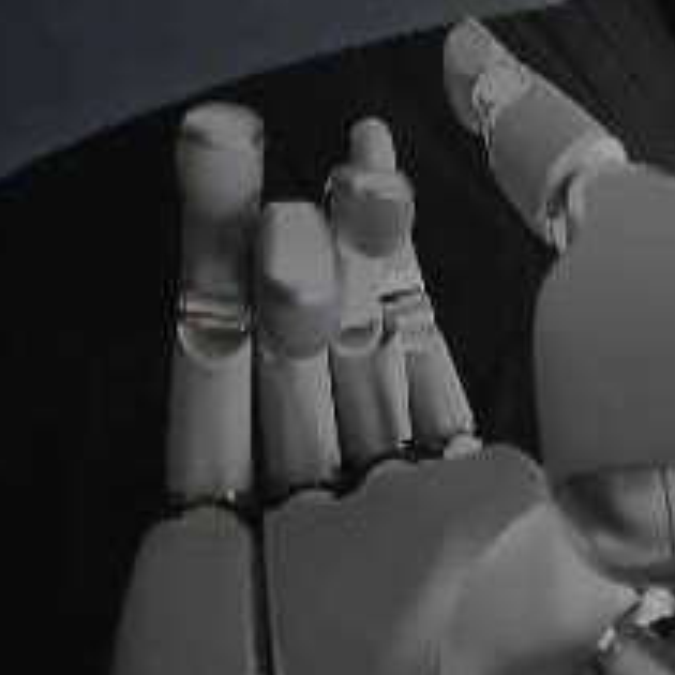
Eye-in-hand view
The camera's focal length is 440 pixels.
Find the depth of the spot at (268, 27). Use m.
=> Somewhere near 0.28 m.
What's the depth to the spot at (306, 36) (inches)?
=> The depth is 12 in.
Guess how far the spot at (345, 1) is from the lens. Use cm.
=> Maybe 30 cm.
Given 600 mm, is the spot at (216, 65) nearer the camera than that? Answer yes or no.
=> yes
